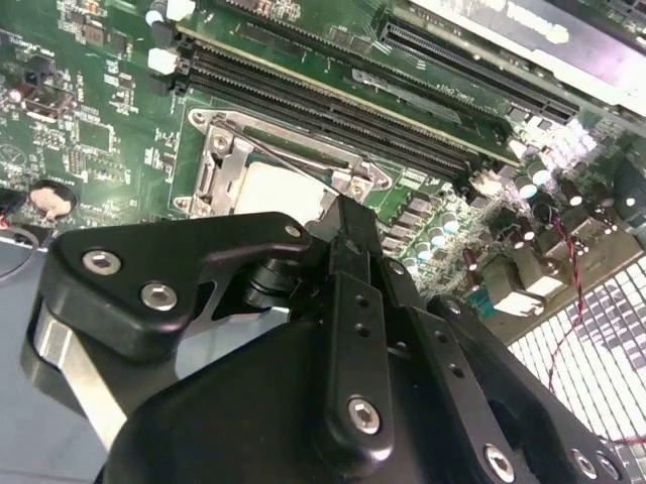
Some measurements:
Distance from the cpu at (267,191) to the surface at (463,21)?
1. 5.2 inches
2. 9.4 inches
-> 1
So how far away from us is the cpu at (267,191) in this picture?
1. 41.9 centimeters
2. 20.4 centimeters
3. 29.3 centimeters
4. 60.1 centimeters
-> 2
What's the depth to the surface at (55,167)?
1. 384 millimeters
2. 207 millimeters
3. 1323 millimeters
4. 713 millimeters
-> 2
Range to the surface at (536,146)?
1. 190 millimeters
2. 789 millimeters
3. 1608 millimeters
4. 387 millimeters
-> 1
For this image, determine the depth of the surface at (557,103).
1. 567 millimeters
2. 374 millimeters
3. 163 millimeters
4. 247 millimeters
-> 3
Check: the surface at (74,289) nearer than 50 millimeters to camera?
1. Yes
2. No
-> 2
